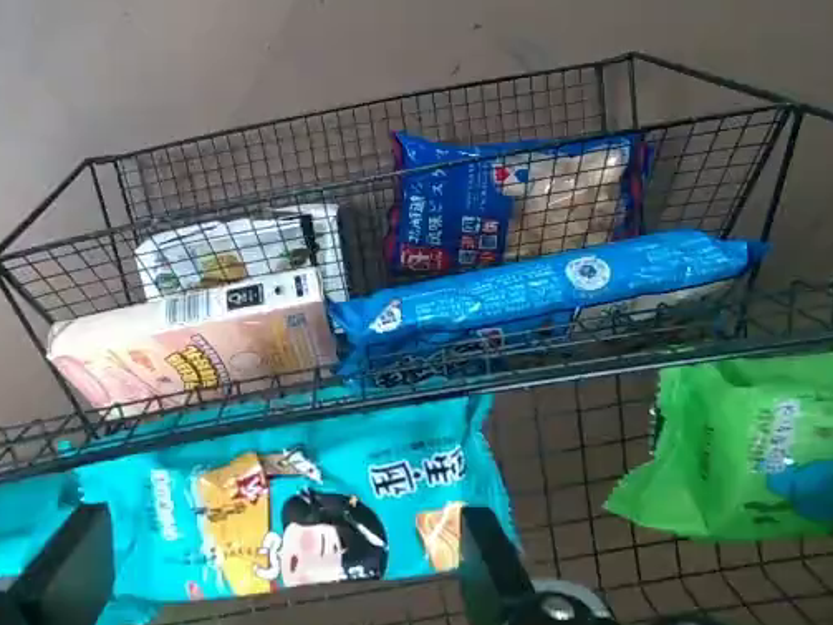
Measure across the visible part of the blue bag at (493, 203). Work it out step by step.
Real size ≈ 18.3 cm
Endpoints: (398, 202), (642, 206)
Apparent size = √((642 - 398)² + (206 - 202)²) = 244 px
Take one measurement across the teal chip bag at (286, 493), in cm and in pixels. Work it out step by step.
Real size ≈ 4.3 cm
Endpoints: (274, 427), (303, 584)
Apparent size = √((303 - 274)² + (584 - 427)²) = 160 px
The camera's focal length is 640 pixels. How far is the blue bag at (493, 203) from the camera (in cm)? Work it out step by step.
Distance from the camera = focal length · real size / apparent size = 640 · 18.3 / 244 = 48.0 cm
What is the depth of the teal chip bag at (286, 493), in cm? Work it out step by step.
Distance from the camera = focal length · real size / apparent size = 640 · 4.3 / 160 = 17.2 cm
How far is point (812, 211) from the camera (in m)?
0.522
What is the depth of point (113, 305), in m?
0.561
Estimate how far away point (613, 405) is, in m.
0.560
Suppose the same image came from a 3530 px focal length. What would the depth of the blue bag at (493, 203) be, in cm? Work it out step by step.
Distance from the camera = focal length · real size / apparent size = 3530 · 18.3 / 244 = 264.8 cm
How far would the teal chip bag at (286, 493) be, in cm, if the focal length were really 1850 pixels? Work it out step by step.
Distance from the camera = focal length · real size / apparent size = 1850 · 4.3 / 160 = 49.7 cm
